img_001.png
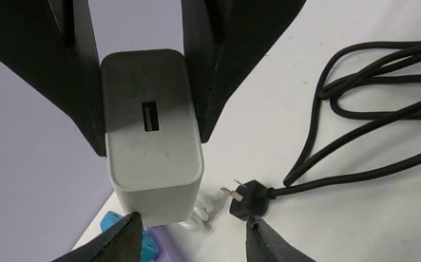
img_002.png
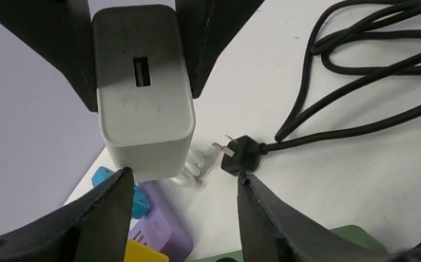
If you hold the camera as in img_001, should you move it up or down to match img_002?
Down.
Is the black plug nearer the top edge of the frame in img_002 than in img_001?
Yes.
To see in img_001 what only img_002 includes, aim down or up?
Down.
